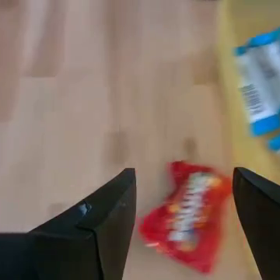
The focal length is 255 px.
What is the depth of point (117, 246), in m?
0.076
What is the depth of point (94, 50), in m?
0.270
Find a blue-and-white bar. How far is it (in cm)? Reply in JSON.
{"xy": [269, 77], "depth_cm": 24.5}
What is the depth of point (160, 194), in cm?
22.4
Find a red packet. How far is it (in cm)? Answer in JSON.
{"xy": [184, 215], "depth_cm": 20.4}
